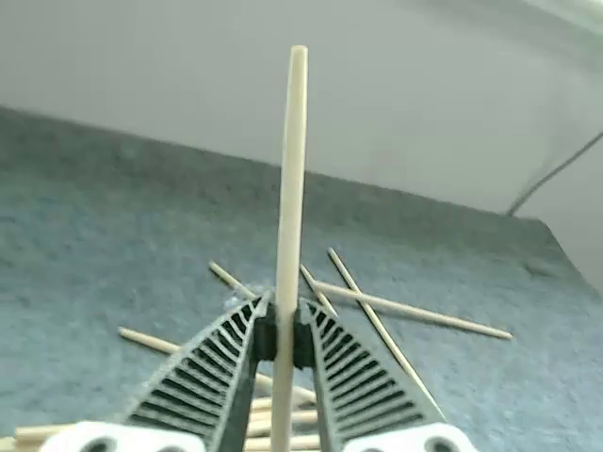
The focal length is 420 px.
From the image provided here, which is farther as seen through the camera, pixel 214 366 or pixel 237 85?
pixel 237 85

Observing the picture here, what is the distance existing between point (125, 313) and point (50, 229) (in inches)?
4.15

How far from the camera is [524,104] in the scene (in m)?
0.577

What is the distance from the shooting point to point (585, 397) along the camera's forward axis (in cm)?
40.8

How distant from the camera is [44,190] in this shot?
38.0 centimetres

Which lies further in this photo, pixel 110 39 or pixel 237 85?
pixel 237 85

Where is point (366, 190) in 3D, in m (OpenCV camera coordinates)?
(0.077, -0.050, 0.593)

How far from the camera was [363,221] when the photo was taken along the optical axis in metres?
0.526

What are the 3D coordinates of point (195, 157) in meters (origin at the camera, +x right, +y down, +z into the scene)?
(-0.139, -0.082, 0.506)

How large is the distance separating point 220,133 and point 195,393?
18.40 inches

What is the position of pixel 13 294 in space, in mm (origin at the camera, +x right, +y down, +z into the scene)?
(-202, 46, 288)

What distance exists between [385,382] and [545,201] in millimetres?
708

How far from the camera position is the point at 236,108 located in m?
0.506

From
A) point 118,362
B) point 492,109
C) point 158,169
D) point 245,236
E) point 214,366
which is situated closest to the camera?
point 214,366

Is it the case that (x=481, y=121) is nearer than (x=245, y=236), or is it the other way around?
(x=245, y=236)

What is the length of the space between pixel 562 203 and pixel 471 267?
0.964 ft

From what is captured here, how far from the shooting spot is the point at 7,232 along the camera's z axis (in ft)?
1.075

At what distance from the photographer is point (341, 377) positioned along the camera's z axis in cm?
9.4

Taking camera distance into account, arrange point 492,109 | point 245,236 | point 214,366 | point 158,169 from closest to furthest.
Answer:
1. point 214,366
2. point 245,236
3. point 158,169
4. point 492,109

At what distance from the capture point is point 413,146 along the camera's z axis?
23.01 inches

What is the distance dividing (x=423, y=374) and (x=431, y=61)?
36.4 cm

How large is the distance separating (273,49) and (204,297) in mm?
289

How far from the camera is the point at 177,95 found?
485mm
